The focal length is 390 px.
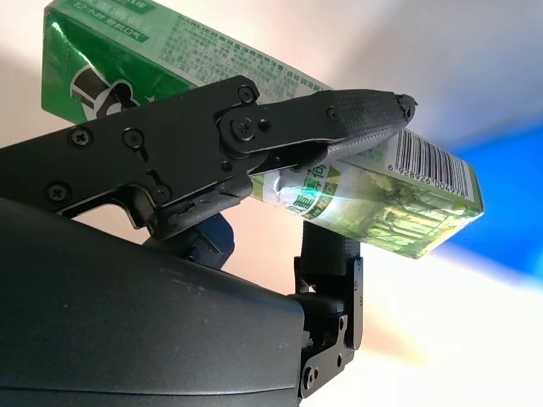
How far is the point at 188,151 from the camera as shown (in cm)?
7.9

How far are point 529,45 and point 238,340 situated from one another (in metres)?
0.17

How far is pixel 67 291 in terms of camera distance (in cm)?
5.5

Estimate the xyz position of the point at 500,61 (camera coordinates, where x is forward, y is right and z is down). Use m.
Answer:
(0.177, 0.105, -0.065)

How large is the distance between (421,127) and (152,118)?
22.8 cm

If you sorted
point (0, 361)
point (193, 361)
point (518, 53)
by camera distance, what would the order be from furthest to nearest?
1. point (518, 53)
2. point (193, 361)
3. point (0, 361)

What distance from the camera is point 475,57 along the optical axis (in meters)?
0.18

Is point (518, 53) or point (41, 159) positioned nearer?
point (41, 159)

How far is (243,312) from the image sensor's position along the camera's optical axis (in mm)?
79

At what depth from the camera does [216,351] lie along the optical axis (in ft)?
0.24

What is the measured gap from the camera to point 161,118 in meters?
0.08

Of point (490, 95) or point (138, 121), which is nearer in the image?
point (138, 121)

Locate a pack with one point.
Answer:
[379,198]

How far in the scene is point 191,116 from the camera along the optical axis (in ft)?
0.27

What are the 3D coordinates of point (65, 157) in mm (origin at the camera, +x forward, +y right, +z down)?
(70, -37, -8)

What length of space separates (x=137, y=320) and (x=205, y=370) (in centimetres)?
1.7

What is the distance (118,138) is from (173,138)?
1.0 cm

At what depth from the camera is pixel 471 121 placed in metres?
0.24
